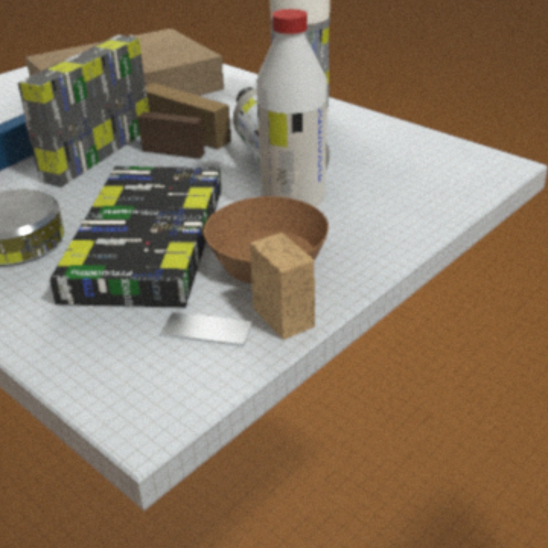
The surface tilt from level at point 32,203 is 0°.
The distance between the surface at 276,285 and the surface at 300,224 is 14.5 centimetres.
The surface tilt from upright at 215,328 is 90°.
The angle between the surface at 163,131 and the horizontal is 90°.
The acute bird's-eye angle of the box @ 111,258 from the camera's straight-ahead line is 6°.
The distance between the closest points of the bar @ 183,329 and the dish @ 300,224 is 4.6 centimetres.
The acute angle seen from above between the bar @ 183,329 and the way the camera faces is 75°.
